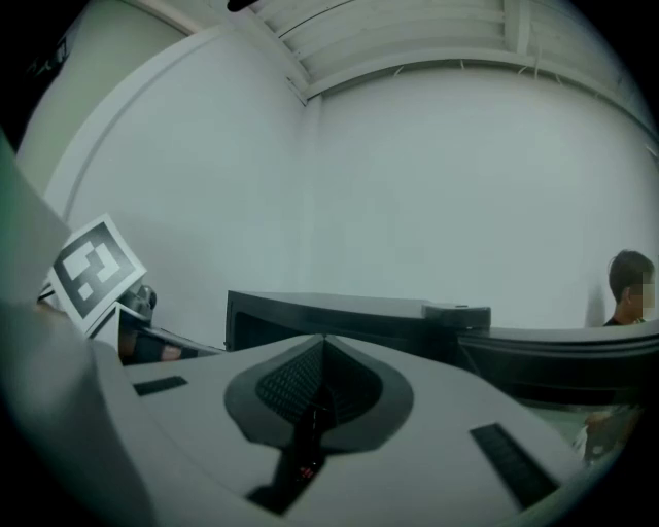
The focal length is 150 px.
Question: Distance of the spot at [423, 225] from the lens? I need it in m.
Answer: 0.572

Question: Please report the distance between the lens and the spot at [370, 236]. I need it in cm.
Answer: 66.5

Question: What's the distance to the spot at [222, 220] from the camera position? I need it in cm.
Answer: 55.5

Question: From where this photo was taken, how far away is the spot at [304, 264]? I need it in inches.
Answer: 30.8

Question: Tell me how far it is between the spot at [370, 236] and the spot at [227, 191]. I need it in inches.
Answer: 25.8

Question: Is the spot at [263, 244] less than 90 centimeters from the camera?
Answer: yes

